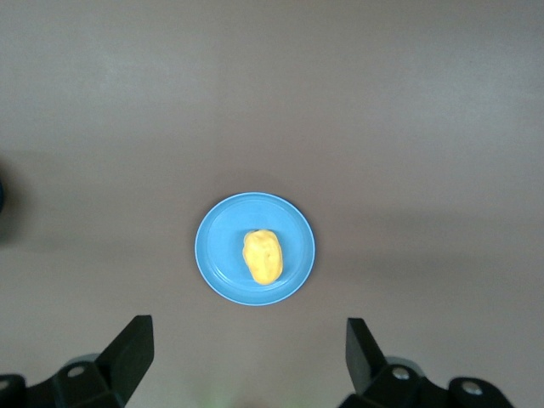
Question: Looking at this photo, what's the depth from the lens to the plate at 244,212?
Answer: 0.544 m.

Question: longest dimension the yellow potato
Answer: 0.086 m.

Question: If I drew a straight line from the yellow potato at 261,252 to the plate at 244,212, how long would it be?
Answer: 0.076 m.

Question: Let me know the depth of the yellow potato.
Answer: 0.510 m.

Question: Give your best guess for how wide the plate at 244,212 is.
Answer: 0.200 m.

